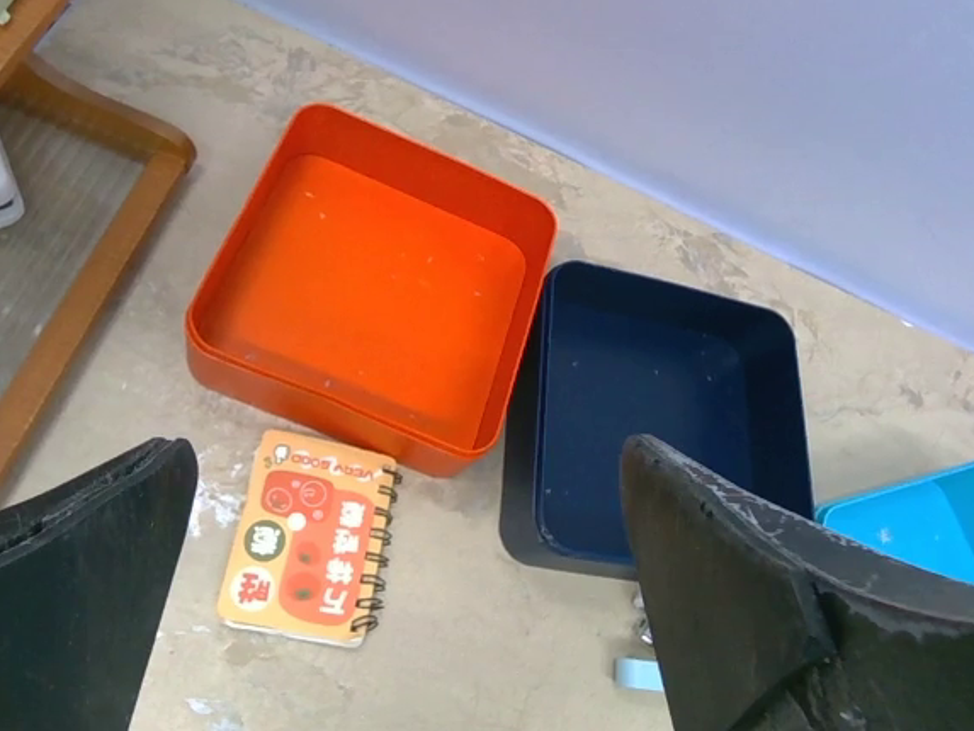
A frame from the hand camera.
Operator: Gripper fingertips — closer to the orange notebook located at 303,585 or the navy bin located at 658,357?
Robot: the orange notebook
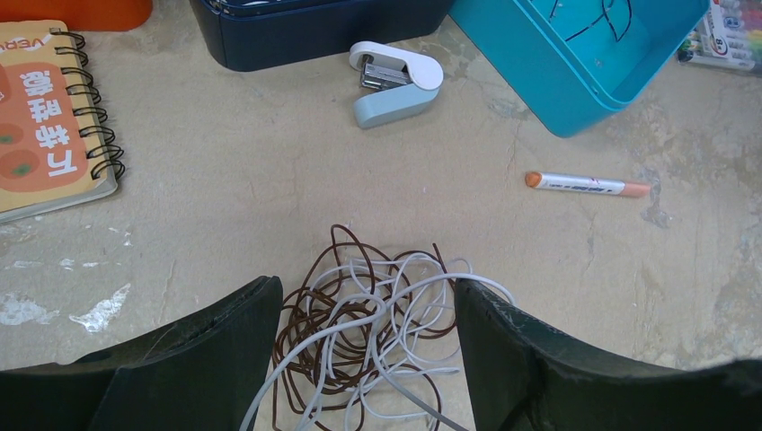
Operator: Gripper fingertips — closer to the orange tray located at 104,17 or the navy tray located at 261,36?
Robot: the navy tray
